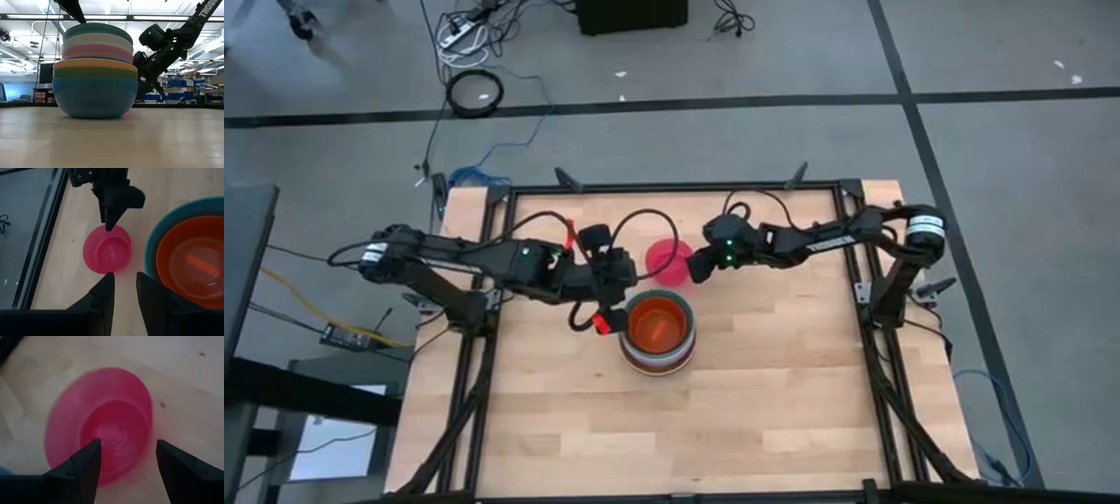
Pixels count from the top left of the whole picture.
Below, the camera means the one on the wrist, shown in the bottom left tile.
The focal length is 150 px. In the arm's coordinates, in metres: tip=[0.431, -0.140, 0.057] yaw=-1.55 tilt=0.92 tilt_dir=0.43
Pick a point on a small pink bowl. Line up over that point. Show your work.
Small pink bowl: at (101, 424)
Where the gripper would land: (148, 460)
Gap right in the picture ≈ -0.051 m
Gap up in the picture ≈ 0.046 m
Picture right, in the arm's axes = (cos(yaw), sin(yaw)) = (cos(-1.55), sin(-1.55)) = (0.021, -1.000)
Picture up, in the arm's axes = (-sin(yaw), cos(yaw)) = (1.000, 0.021)
Move = gap right * picture right + gap up * picture up = -0.051 * (0.021, -1.000) + 0.046 * (1.000, 0.021) = (0.045, 0.052) m
Goal = tip + move = (0.431, -0.140) + (0.045, 0.052) = (0.476, -0.088) m
Length of the move = sqrt(0.045^2 + 0.052^2) = 0.069 m
Already lined up (within 0.02 m)? 0.069 >= 0.02, so no
